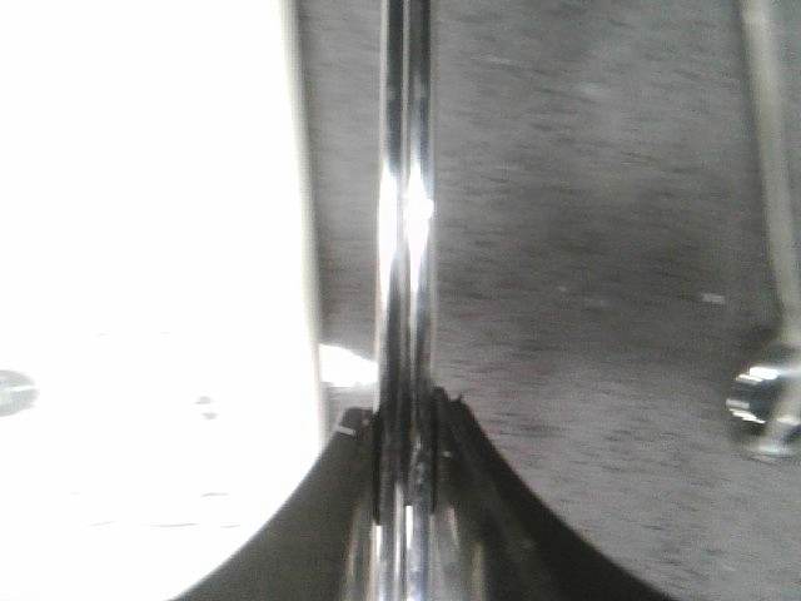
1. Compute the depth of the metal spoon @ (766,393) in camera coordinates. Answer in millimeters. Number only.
212
